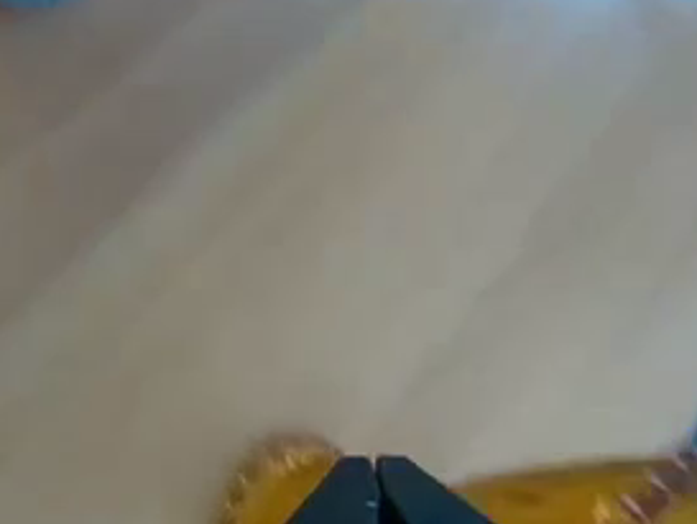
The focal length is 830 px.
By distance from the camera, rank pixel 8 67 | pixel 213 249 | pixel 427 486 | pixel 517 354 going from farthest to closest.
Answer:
pixel 8 67
pixel 517 354
pixel 213 249
pixel 427 486

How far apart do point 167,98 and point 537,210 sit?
0.16 meters

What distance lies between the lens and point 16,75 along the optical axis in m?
0.28

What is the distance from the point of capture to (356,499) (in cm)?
8.7

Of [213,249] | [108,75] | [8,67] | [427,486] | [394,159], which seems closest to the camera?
[427,486]

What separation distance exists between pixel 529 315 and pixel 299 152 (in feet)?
0.29

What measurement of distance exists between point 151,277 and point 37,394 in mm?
31

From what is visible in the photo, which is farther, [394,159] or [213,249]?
[394,159]

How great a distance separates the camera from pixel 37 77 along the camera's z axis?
0.28 meters

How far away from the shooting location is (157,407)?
15.7cm

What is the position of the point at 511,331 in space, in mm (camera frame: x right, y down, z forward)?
(44, 19, 227)

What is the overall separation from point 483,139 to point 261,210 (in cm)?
7.0

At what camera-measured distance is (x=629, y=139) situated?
0.26 metres

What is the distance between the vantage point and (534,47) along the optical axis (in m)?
0.23

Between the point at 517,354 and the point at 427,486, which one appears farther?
the point at 517,354

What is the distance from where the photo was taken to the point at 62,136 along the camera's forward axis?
291mm

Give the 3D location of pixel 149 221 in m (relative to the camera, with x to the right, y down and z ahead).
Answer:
(-0.038, -0.008, 0.155)

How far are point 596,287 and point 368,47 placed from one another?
108 millimetres

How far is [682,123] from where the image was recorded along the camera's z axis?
0.909 feet

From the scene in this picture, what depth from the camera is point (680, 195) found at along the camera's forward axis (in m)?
0.28

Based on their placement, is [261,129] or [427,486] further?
[261,129]

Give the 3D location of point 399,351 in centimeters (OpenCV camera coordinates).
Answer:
(1.2, 2.2, 19.9)

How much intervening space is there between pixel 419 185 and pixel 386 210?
0.01 meters
